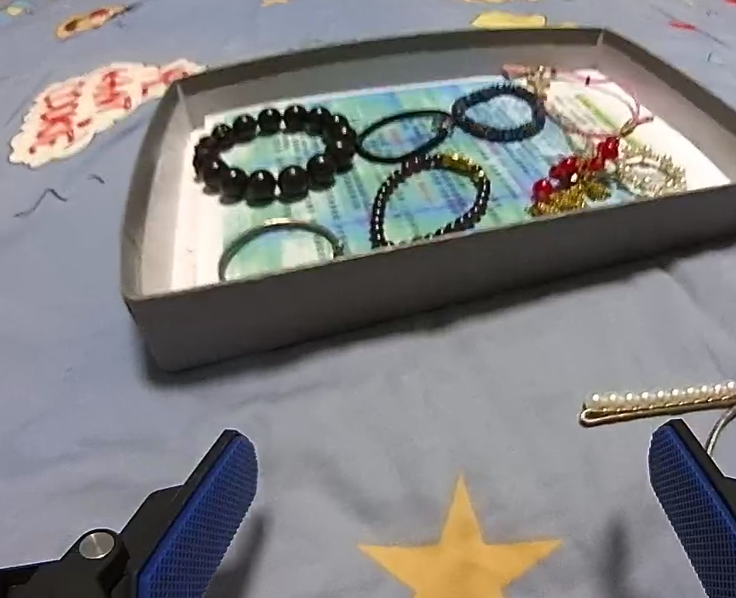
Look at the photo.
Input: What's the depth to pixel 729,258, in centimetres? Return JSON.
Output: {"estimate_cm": 18.8}
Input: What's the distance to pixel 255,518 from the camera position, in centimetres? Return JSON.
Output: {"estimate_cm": 13.3}
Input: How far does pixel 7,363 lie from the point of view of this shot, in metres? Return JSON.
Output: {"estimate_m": 0.175}
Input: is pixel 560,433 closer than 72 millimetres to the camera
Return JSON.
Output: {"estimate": false}
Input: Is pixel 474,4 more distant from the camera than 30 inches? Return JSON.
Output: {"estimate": false}
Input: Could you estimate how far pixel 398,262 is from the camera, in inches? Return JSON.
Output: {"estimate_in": 6.4}
